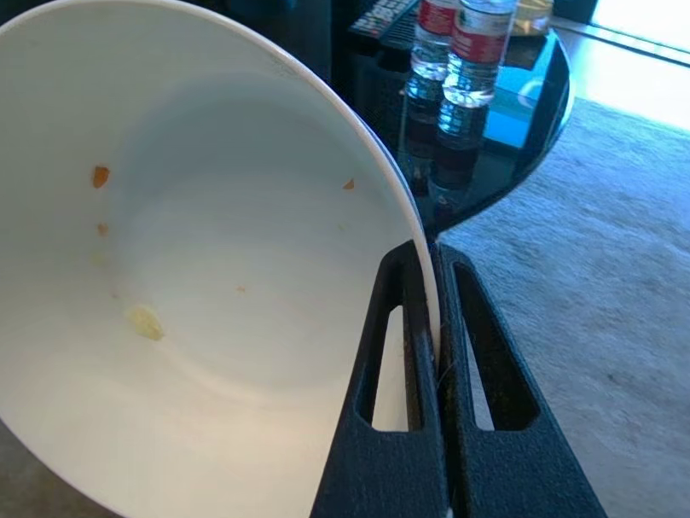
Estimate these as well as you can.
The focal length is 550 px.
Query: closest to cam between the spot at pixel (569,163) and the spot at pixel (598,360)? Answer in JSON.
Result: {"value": "spot at pixel (598,360)"}
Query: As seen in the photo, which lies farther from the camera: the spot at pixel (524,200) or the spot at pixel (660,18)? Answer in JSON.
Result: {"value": "spot at pixel (660,18)"}
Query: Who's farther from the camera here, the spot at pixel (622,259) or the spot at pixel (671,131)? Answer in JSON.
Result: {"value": "spot at pixel (671,131)"}
